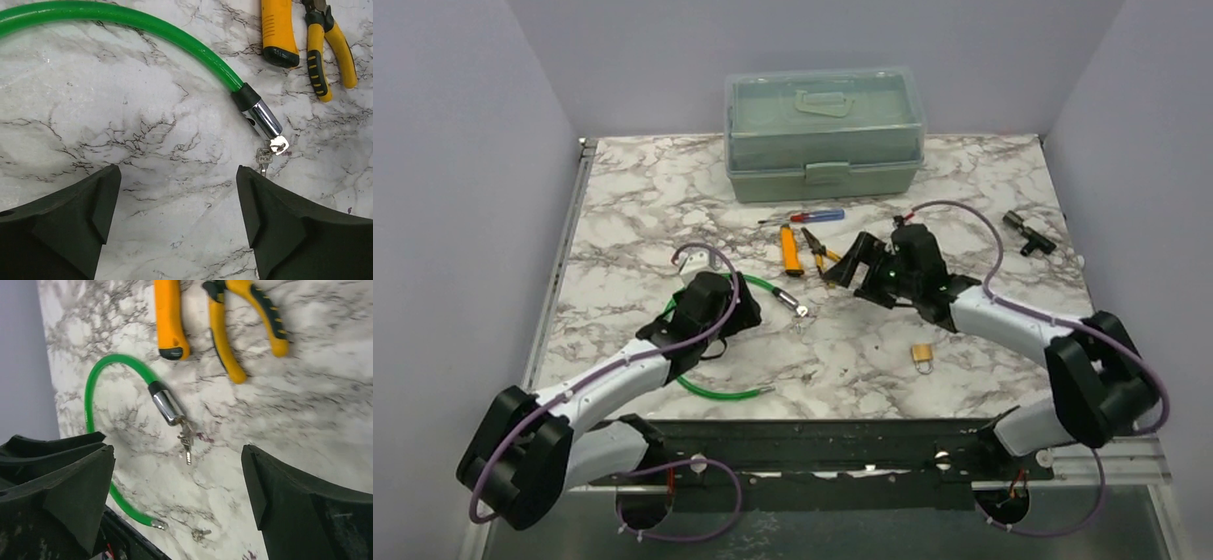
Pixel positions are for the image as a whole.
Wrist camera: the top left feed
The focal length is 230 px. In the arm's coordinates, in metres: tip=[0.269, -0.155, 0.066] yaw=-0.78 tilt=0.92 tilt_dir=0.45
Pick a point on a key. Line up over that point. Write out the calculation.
Key: pixel (278, 144)
Going straight down, the gripper lands at: (157, 163)
Error right in the image ≈ 0.125 m
Error up in the image ≈ 0.015 m
Image right, in the arm's axes = (cos(yaw), sin(yaw)) = (cos(-0.78), sin(-0.78)) = (0.711, -0.703)
Image up, in the arm's axes = (-sin(yaw), cos(yaw)) = (0.703, 0.711)
Move = error right · image right + error up · image up = 0.125 · (0.711, -0.703) + 0.015 · (0.703, 0.711) = (0.099, -0.077) m
New position = tip + move = (0.269, -0.155) + (0.099, -0.077) = (0.368, -0.232) m
Distance to move = √(0.099² + (-0.077)²) = 0.125 m
Lined up to begin with (within 0.02 m)? 0.125 ≥ 0.02, so no
